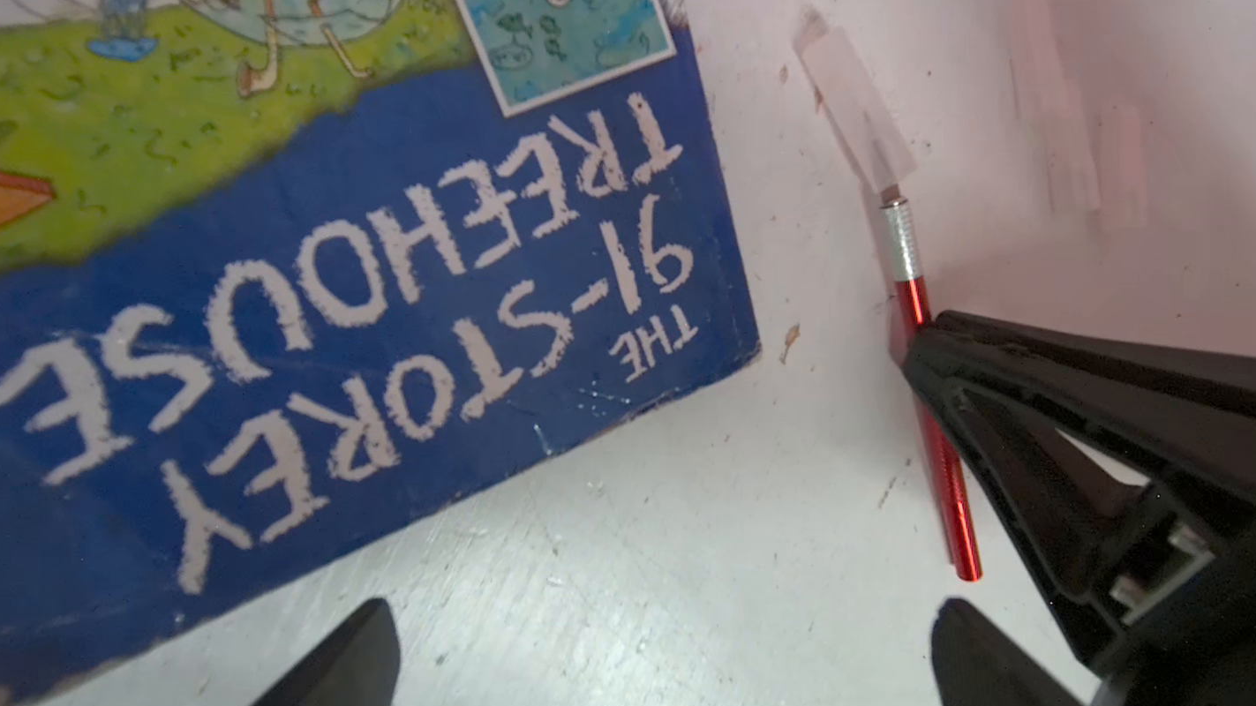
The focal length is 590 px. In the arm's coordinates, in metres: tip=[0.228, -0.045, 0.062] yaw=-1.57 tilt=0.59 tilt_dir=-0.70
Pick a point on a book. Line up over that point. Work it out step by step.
Book: at (274, 208)
Going straight down, the gripper lands at: (579, 521)
Gap right in the image ≈ -0.055 m
Gap up in the image ≈ 0.064 m
Image right, in the arm's axes = (cos(yaw), sin(yaw)) = (cos(-1.57), sin(-1.57)) = (0.001, -1.000)
Image up, in the arm's axes = (-sin(yaw), cos(yaw)) = (1.000, 0.001)
Move = gap right · image right + gap up · image up = -0.055 · (0.001, -1.000) + 0.064 · (1.000, 0.001) = (0.064, 0.055) m
Goal = tip + move = (0.228, -0.045) + (0.064, 0.055) = (0.292, 0.010) m
Length of the move = √(0.064² + 0.055²) = 0.084 m
Lined up before the move (within 0.02 m)? 0.084 ≥ 0.02, so no
